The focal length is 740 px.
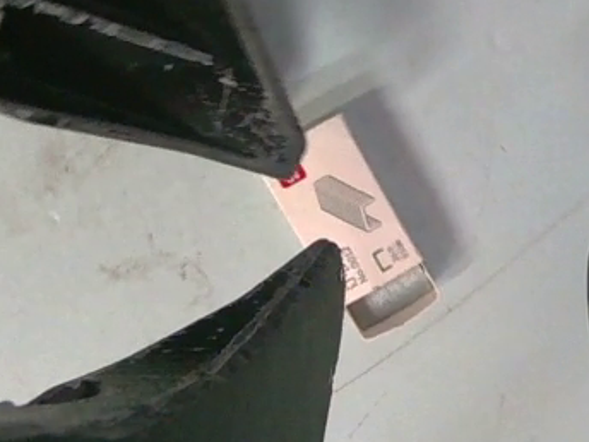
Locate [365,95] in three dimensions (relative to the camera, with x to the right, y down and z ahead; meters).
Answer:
(0.024, -0.041, 0.242)

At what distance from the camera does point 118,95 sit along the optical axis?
182mm

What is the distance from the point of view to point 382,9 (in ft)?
0.78

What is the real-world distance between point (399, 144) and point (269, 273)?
0.06 meters

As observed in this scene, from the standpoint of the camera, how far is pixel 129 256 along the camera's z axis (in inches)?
10.06

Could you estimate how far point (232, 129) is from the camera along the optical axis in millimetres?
193

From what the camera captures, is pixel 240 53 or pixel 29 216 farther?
pixel 29 216

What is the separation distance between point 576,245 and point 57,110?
17.1 cm

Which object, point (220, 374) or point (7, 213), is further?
point (7, 213)

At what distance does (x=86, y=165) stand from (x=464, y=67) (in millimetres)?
124

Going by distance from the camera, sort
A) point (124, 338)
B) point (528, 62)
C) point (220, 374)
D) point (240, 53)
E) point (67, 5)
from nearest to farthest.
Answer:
point (220, 374), point (67, 5), point (240, 53), point (528, 62), point (124, 338)

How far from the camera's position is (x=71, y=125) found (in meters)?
0.17

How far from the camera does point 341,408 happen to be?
0.26m

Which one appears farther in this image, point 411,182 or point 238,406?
point 411,182

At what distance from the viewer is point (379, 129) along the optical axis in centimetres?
24.4

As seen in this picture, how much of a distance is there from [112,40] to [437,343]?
14.8cm

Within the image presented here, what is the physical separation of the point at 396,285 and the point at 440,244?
2.2cm

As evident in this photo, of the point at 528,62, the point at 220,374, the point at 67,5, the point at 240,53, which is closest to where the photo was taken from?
the point at 220,374

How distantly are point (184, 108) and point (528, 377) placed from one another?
155mm

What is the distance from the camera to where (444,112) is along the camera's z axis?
0.24 metres

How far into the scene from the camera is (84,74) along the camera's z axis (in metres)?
0.18

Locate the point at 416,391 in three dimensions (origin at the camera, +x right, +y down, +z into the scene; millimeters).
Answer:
(43, 60, 261)

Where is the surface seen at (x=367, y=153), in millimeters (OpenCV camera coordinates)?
(25, -22, 246)
